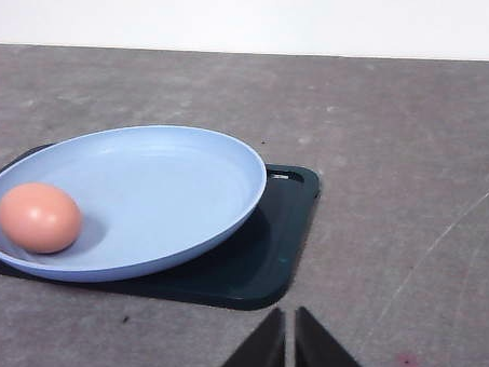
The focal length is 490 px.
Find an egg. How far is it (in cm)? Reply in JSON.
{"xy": [39, 217], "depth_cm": 29.8}
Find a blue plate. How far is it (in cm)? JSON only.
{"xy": [162, 192], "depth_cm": 38.1}
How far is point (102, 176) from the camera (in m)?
0.399
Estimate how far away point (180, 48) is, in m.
0.739
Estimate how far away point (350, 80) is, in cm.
61.9
